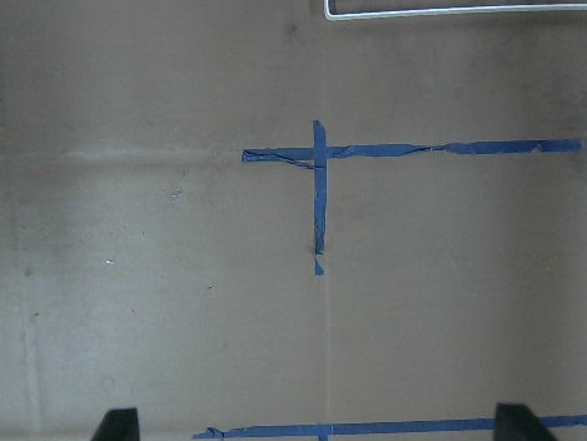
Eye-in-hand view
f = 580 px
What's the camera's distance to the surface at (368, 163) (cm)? 47.8 centimetres
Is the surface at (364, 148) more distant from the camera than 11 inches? Yep
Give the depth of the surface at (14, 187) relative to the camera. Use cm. 46.5 centimetres
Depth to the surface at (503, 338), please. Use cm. 50.8 centimetres
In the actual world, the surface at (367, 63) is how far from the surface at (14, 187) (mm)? 302 millimetres
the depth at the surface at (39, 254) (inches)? 18.7 inches
